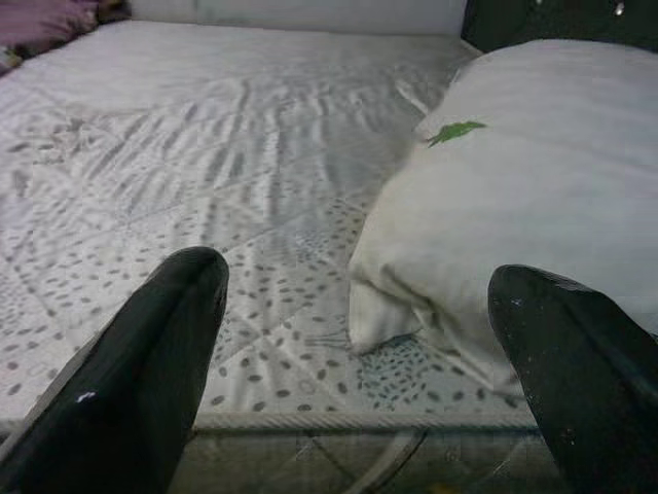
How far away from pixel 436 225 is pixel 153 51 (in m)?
0.970

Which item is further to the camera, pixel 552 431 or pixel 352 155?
pixel 352 155

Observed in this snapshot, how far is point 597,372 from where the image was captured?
0.214ft

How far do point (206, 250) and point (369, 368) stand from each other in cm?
22.0

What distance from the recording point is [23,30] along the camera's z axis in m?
0.914

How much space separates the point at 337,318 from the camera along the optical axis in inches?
12.94

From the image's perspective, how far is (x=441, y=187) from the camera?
28.5 cm

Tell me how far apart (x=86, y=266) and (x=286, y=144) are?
324mm

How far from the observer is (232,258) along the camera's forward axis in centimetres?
38.0

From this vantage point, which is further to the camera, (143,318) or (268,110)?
(268,110)

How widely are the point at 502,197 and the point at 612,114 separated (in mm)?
110

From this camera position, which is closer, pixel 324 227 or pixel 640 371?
pixel 640 371

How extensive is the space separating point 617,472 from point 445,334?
0.787ft

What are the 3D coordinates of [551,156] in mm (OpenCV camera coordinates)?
(141, -57, 266)

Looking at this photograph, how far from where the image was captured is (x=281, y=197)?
47.8 cm

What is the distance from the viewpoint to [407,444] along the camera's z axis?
0.262 m

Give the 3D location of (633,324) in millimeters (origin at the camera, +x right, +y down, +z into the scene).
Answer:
(50, 13, 69)

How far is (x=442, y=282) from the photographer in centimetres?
26.7

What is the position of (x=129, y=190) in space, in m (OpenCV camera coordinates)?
(-0.229, -0.061, 0.469)

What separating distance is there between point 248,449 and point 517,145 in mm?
264

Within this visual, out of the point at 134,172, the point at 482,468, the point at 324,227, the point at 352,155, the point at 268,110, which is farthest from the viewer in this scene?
the point at 268,110

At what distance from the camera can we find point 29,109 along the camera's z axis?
0.646 m

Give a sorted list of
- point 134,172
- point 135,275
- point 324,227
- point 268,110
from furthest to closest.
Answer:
1. point 268,110
2. point 134,172
3. point 324,227
4. point 135,275
